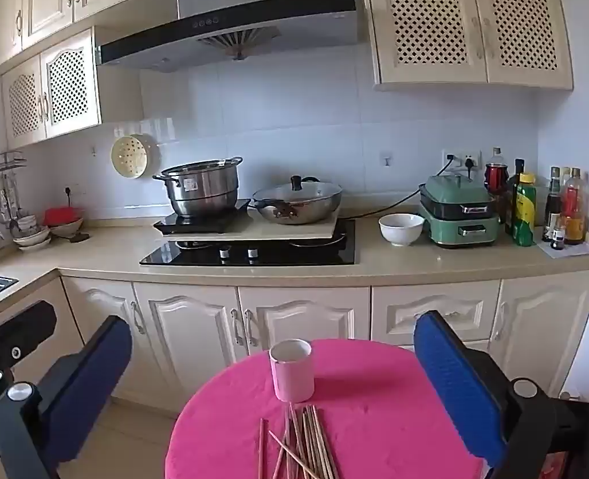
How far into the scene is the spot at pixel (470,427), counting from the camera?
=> 84 millimeters
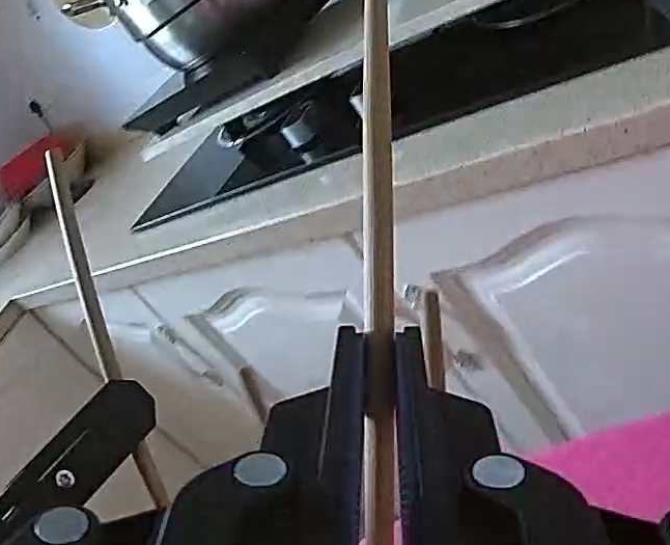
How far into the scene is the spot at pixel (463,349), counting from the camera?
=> 681 millimeters
